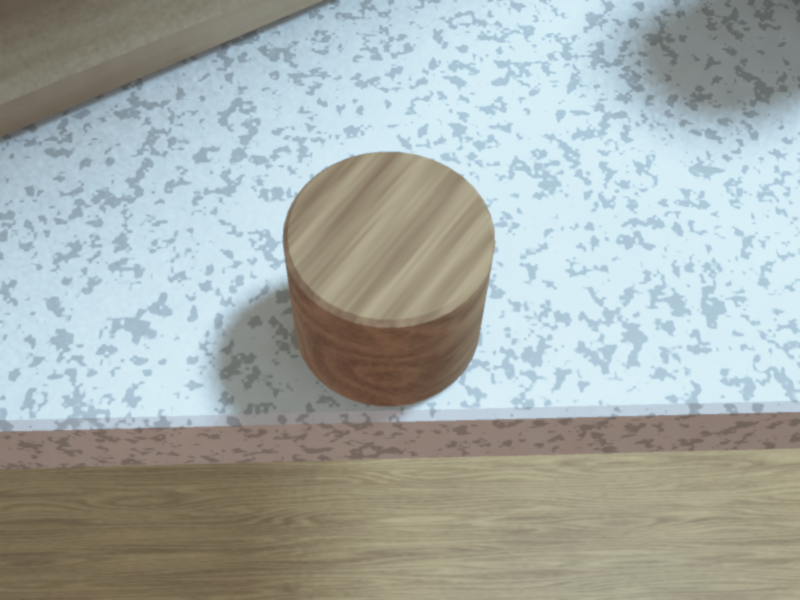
From where the picture was taken, pixel x=78, y=239 is about 10.5 in away.
The distance from the camera to pixel x=119, y=15 minus the distance to the cylinder near x=388, y=275 comes out to 2.9 in.
From the viewpoint of this photo, pixel x=156, y=17 is 11.3 in away.
From the camera's viewpoint, the closer of pixel x=768, y=543 and pixel x=307, y=203 is pixel x=307, y=203.
From the lens, pixel x=391, y=316 is about 8.2 in away.
